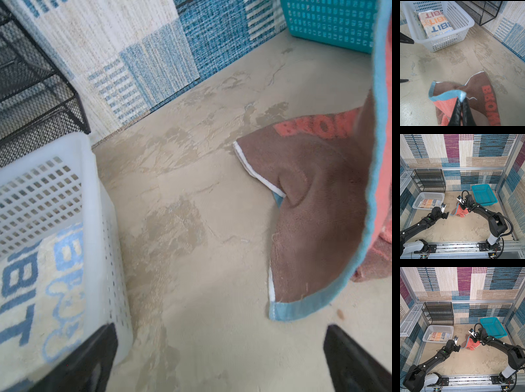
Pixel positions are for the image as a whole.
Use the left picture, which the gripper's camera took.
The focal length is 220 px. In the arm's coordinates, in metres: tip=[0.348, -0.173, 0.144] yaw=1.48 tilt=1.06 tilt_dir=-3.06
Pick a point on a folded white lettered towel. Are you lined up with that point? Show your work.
Folded white lettered towel: at (14, 298)
Spot straight below the gripper: (260, 328)
Gap right in the picture ≈ -0.245 m
Gap up in the picture ≈ 0.027 m
Picture right, in the arm's axes = (cos(yaw), sin(yaw)) = (cos(1.48), sin(1.48)) = (0.091, 0.996)
Picture up, in the arm's axes = (-sin(yaw), cos(yaw)) = (-0.996, 0.091)
Move = gap right × picture right + gap up × picture up = -0.245 × (0.091, 0.996) + 0.027 × (-0.996, 0.091) = (-0.049, -0.242) m
New position = tip + move = (0.348, -0.173) + (-0.049, -0.242) = (0.299, -0.415) m
Length of the move = √((-0.049)² + (-0.242)²) = 0.247 m
Lined up (within 0.02 m)? 0.247 ≥ 0.02, so no
